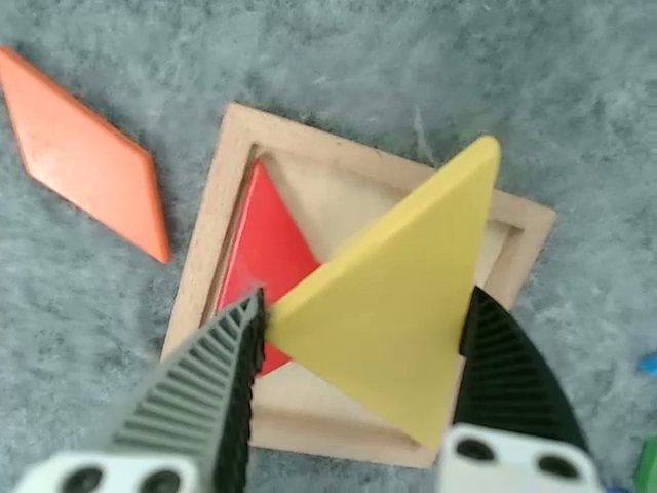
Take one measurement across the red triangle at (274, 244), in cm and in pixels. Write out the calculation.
True size ≈ 2.7 cm
Edge pixels: (235, 234), (312, 255)
Apparent size = √((312 − 235)² + (255 − 234)²) = 80 px
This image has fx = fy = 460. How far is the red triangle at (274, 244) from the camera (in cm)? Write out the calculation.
Distance = focal length × true size / apparent size = 460 × 2.7 / 80 = 15.5 cm
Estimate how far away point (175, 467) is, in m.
0.071
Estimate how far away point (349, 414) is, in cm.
18.8
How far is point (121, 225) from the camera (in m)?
0.149
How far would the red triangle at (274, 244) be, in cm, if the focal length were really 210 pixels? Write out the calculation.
Distance = focal length × true size / apparent size = 210 × 2.7 / 80 = 7.1 cm
